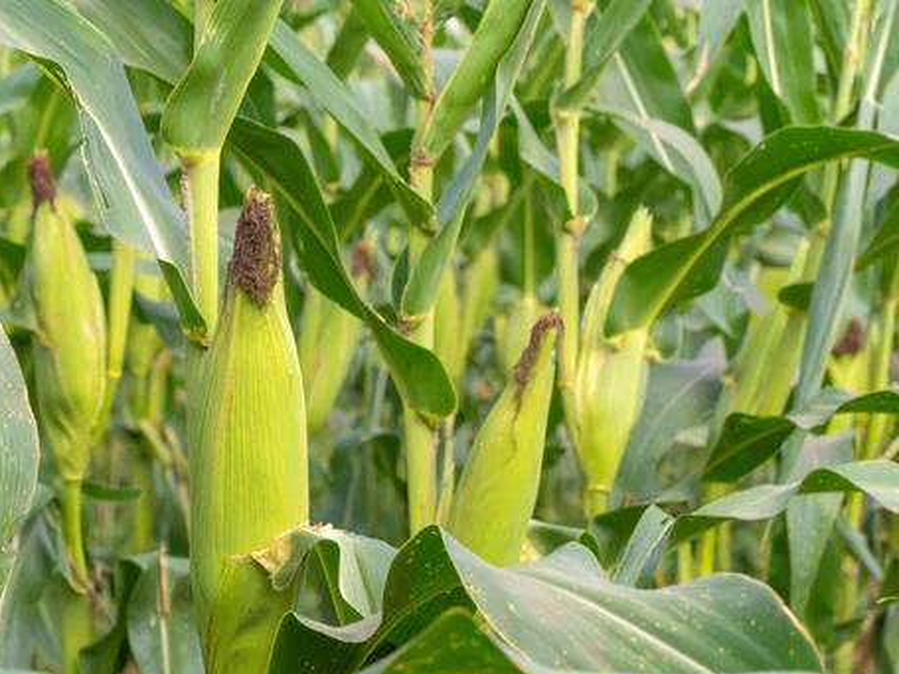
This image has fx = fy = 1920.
The husk tip at (x=255, y=250) appears at a camera distance of 0.921 meters.
The camera's distance to the spot at pixel (x=649, y=293) comes out to 1.308 meters.
From where the picture was taken, the spot at pixel (x=607, y=629) is about 0.848 meters away.
The spot at pixel (x=222, y=451) appears at a camera distance of 0.934 meters.
The spot at pixel (x=765, y=657) lies at roughly 0.833 meters from the camera.
From the husk tip at (x=255, y=250) to the spot at pixel (x=765, y=657) it is 0.302 meters.
